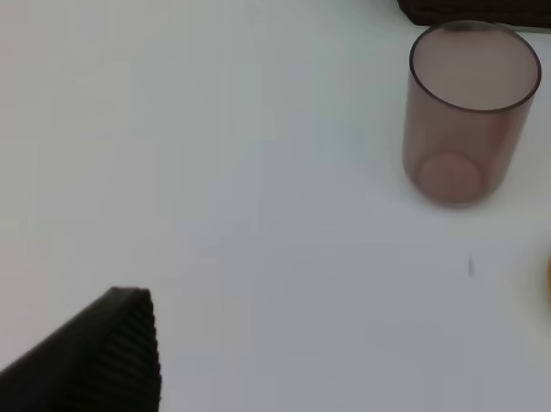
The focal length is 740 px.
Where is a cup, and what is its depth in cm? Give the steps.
Position in the image: (473, 69)
Endpoints: (465, 205), (478, 22)
Apparent size = √((478 - 465)² + (205 - 22)²) = 183 px
Physical size ≈ 10.9 cm
Depth = focal length × physical size / apparent size = 740 × 10.9 / 183 = 44.1 cm
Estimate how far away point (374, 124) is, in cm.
50.0
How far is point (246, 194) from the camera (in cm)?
45.7
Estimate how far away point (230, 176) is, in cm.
46.6
